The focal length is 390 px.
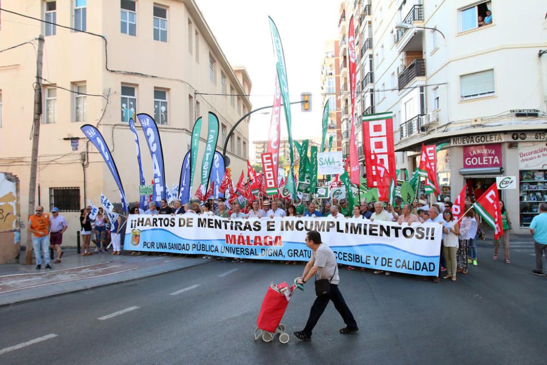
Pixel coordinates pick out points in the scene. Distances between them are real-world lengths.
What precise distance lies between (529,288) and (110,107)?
1633 cm

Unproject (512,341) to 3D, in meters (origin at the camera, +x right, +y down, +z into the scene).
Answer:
(3.05, 2.03, 4.96)

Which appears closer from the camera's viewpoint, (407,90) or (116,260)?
(116,260)

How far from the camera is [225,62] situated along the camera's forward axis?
92.1 feet

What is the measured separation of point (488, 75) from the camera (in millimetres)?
18875

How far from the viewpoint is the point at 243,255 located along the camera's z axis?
443 inches

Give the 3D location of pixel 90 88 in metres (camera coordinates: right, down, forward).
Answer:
(-8.01, -4.12, 16.98)

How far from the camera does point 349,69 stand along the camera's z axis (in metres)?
14.4

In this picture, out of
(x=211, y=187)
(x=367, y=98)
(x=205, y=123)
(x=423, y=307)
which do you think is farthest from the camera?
(x=367, y=98)

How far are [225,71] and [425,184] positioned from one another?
65.7 feet

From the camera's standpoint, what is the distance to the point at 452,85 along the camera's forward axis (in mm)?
20016

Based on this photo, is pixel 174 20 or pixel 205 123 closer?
pixel 174 20

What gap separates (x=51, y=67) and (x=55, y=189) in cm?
549

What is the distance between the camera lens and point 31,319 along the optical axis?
20.6 feet

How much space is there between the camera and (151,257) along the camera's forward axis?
1248 centimetres

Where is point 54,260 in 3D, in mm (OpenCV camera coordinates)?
(-6997, 2481, 12398)

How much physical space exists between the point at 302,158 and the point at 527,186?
1059 cm

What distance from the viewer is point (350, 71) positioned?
1425 centimetres

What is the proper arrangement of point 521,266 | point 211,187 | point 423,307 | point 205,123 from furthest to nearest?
point 205,123
point 211,187
point 521,266
point 423,307

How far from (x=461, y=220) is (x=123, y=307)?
801cm

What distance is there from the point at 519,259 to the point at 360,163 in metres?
33.1

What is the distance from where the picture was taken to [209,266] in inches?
423

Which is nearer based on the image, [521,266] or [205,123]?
[521,266]
